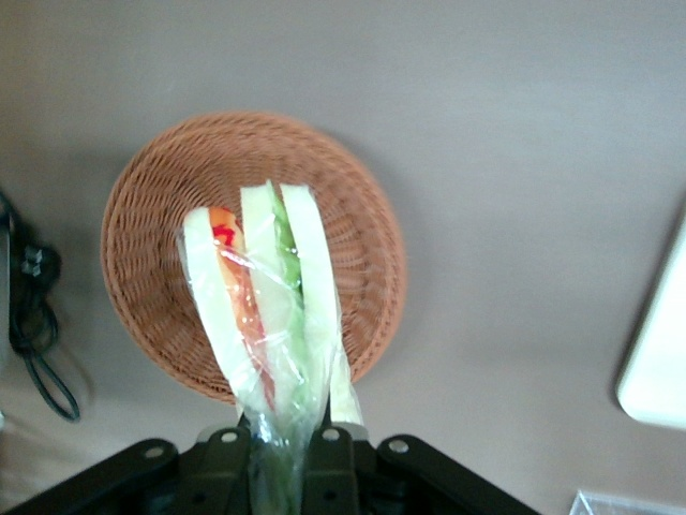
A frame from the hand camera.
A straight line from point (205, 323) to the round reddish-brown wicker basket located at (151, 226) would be 0.33 meters long.
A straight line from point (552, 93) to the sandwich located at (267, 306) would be 0.36 meters long.
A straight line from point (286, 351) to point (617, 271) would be 0.40 meters long.
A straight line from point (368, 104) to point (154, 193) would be 0.22 meters long.
